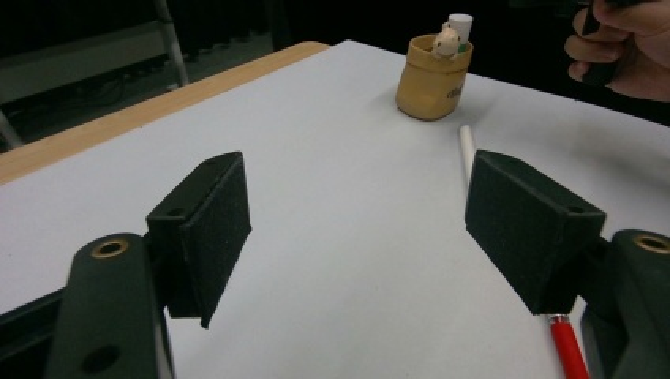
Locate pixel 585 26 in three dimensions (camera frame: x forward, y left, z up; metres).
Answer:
(0.289, -0.213, 0.139)

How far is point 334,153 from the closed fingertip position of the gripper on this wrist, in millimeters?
254

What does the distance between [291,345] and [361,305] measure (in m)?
0.05

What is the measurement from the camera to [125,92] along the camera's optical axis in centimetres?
193.8

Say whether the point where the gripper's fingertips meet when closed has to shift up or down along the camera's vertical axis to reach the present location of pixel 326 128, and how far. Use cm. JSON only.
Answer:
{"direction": "up", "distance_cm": 6.6}

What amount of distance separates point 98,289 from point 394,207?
257 millimetres

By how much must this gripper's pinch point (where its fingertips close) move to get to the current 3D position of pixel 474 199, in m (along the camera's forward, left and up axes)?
(0.002, -0.040, -0.008)

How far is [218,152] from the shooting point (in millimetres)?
360

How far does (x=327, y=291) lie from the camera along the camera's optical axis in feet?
0.78

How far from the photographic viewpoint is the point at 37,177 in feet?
1.06

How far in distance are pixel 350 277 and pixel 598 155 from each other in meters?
0.31

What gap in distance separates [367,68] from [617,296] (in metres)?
0.51

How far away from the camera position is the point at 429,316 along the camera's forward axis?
22.3cm

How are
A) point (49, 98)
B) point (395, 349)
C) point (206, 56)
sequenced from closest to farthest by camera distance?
1. point (395, 349)
2. point (49, 98)
3. point (206, 56)

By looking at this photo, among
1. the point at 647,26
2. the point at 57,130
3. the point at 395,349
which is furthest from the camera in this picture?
the point at 57,130

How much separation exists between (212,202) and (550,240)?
8.0cm

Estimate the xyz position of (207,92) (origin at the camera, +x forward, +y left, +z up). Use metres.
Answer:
(0.505, 0.187, 0.144)

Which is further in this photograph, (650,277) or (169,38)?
(169,38)

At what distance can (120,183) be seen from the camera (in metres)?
0.32

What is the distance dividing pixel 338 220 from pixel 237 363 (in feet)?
0.43

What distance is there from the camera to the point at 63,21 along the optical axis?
5.425ft

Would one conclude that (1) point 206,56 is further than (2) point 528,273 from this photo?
Yes

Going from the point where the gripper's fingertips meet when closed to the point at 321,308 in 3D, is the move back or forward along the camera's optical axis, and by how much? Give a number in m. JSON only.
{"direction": "forward", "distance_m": 0.119}

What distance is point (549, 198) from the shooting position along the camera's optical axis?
0.08 metres

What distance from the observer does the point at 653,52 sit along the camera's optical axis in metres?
0.28

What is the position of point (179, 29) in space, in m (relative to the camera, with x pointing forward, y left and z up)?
(2.140, 0.976, 1.009)

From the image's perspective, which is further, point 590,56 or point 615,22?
point 590,56
